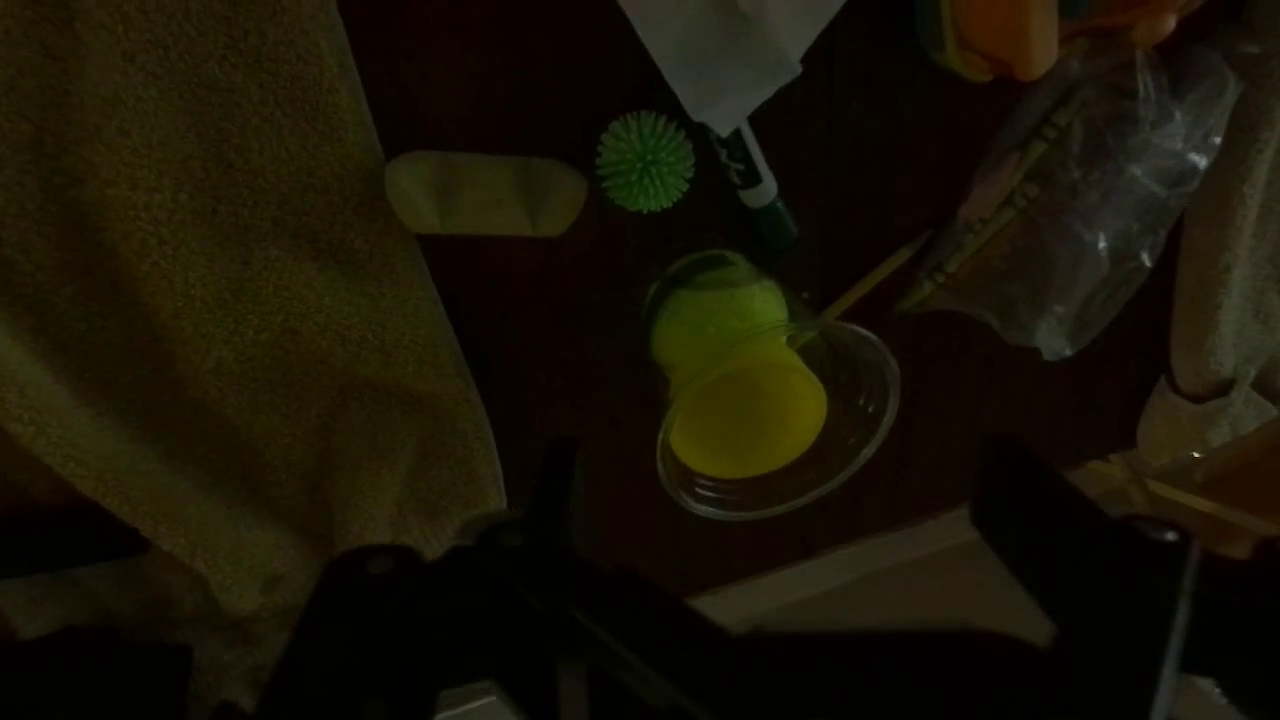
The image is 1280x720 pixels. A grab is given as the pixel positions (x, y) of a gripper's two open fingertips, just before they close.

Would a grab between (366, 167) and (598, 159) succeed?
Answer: No

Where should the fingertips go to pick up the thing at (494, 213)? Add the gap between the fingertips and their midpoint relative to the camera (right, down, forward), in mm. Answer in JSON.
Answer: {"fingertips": [[484, 242], [501, 125]], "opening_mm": 50, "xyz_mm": [-60, -71, 290]}

